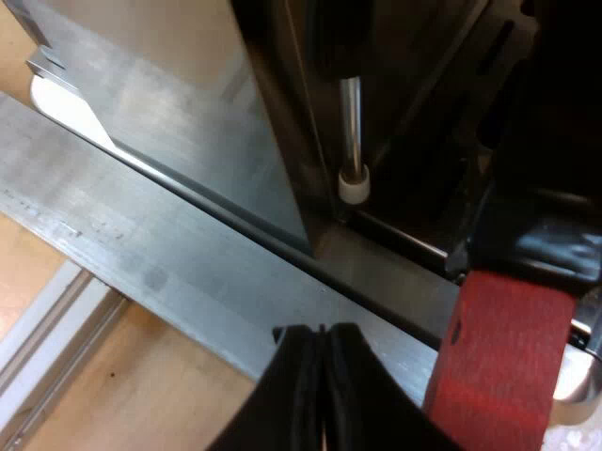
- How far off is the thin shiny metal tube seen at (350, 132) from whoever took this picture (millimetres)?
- Estimated at 182 millimetres.
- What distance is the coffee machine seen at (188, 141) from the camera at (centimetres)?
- The depth is 21.7 centimetres.
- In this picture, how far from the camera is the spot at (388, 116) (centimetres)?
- Approximately 24.5 centimetres.
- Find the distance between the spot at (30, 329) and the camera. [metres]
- The camera is 0.275 metres from the spot at (30, 329).
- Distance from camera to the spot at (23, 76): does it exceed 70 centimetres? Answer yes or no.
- no
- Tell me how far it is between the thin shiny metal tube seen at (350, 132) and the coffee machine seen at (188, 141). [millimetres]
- About 68 millimetres.
